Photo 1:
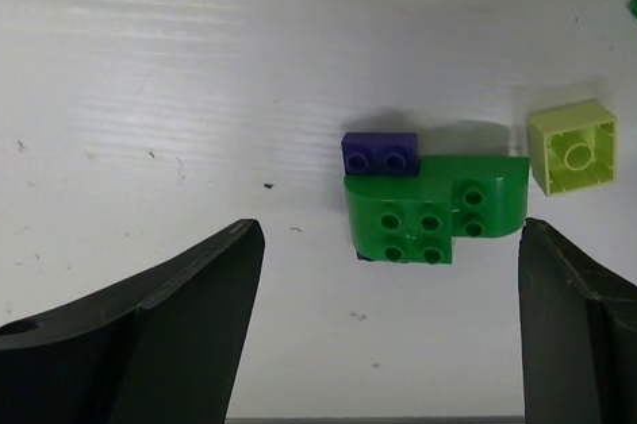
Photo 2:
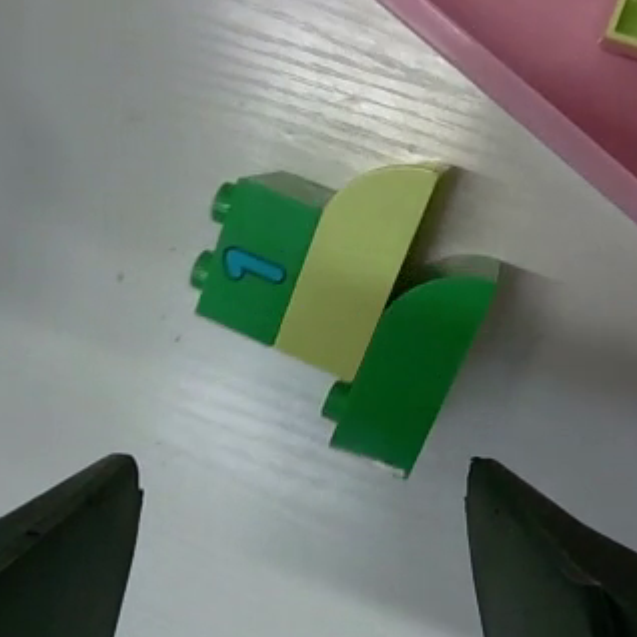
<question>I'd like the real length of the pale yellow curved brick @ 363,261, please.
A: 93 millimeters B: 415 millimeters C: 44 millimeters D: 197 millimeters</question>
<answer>C: 44 millimeters</answer>
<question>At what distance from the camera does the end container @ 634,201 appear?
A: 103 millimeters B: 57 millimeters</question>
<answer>A: 103 millimeters</answer>
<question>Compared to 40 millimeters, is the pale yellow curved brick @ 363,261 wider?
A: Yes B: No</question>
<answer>B: No</answer>
